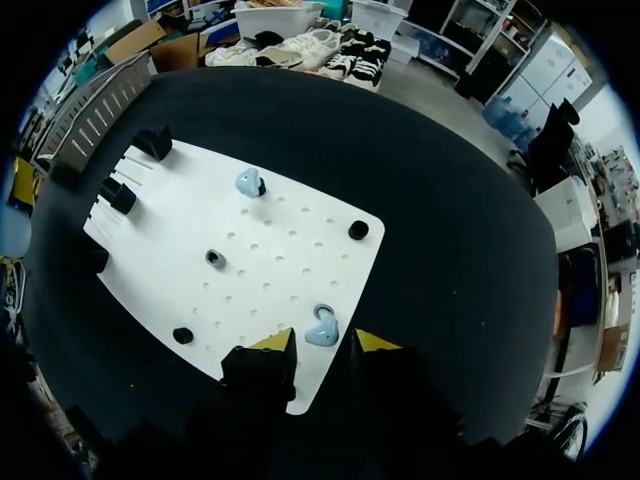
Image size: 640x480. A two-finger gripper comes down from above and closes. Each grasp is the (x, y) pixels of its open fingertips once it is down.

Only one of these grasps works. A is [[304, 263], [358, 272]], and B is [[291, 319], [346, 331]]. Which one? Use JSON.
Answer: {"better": "B", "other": "misses"}

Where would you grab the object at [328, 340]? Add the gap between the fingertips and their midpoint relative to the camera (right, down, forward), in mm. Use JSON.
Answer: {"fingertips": [[289, 315], [349, 326]], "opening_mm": 38, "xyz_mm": [-3, 44, 126]}

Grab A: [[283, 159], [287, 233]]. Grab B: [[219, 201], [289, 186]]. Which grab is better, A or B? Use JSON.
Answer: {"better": "B", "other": "misses"}

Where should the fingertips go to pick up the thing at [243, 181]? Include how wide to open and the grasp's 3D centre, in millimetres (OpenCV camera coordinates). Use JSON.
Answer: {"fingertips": [[230, 199], [278, 196]], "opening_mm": 35, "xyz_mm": [-50, -38, 140]}

